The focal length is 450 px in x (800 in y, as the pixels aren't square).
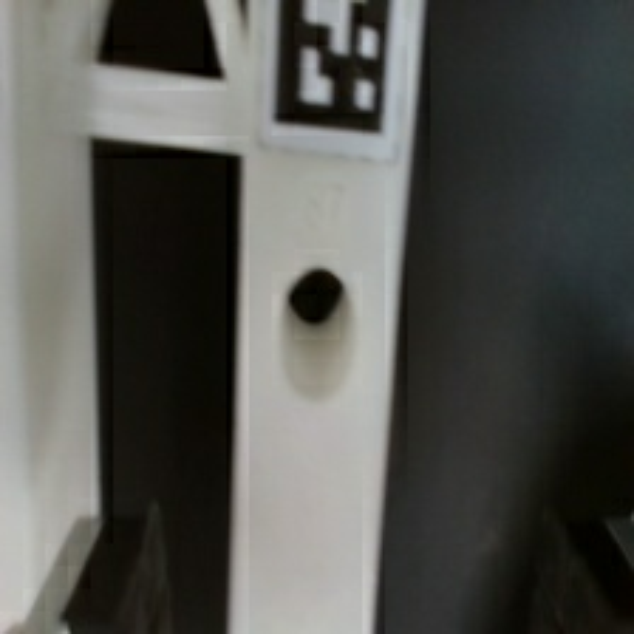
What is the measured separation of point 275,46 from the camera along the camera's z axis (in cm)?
7.9

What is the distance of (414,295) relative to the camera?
0.385 feet

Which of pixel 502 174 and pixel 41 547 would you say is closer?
pixel 41 547

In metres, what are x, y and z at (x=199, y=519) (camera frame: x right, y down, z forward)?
(-0.034, 0.032, 0.124)

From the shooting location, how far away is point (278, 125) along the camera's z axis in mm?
81

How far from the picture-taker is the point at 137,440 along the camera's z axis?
12.0cm

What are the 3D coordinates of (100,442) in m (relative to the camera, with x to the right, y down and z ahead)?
(-0.059, 0.020, 0.119)

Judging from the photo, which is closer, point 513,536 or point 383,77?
point 383,77

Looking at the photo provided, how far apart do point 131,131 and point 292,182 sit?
0.108ft

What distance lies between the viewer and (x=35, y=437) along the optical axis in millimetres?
89

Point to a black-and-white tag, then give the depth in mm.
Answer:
(341, 72), 80 mm

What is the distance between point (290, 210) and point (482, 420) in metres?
0.070

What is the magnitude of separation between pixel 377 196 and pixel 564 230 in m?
0.062

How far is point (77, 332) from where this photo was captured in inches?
4.13

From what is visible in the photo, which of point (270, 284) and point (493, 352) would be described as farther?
point (493, 352)

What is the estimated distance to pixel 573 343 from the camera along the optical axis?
0.398 ft

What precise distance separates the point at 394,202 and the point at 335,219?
0.037 feet

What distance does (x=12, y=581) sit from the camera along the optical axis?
0.091 metres
